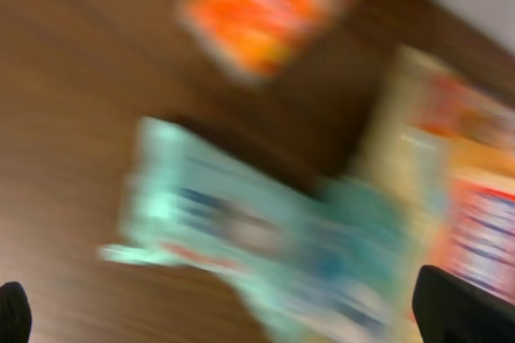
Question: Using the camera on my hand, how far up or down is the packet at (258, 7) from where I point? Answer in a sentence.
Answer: Measured in the wrist cam image, the packet at (258, 7)'s vertical distance from the end effector's aim line is 6.8 centimeters up.

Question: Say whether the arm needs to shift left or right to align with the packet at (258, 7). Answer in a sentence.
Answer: Horizontally, the packet at (258, 7) is offset from the gripper to the right.

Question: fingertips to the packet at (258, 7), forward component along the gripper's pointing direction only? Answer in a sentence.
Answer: The forward distance from the fingertips along the tool axis to the packet at (258, 7) is 16.3 centimeters.

